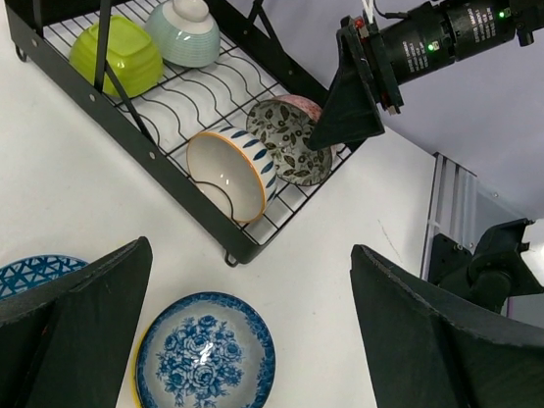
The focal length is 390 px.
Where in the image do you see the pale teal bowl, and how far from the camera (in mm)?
(186, 28), 515 mm

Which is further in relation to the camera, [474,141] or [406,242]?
[474,141]

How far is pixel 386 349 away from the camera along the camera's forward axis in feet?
0.342

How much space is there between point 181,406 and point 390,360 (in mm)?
290

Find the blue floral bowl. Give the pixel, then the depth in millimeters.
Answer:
(205, 365), 360 millimeters

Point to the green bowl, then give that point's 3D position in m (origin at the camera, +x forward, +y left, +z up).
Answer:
(118, 55), at (0.443, 0.180, 0.174)

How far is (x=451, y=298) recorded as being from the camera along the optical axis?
0.092 meters

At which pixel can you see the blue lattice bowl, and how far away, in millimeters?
(23, 274), 312 millimeters

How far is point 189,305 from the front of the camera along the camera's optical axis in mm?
335

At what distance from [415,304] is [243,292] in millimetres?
364

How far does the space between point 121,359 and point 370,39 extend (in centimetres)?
31.5

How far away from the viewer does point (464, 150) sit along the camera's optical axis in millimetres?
701

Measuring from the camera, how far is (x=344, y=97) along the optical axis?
36.2 centimetres

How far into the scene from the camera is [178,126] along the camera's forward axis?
1.614 ft

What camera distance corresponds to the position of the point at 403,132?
714mm

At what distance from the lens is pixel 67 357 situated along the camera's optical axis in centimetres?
8.8

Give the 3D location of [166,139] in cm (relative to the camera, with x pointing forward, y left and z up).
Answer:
(48.1, 13.3, 8.1)

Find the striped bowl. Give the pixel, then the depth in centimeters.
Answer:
[233, 172], 43.5 centimeters

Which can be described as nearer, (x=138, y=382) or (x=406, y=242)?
(x=138, y=382)

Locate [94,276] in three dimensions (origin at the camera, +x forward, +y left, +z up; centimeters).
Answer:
(10.3, 4.8, -2.0)

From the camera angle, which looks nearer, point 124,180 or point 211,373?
point 211,373

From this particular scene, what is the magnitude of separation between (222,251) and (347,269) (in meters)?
0.173
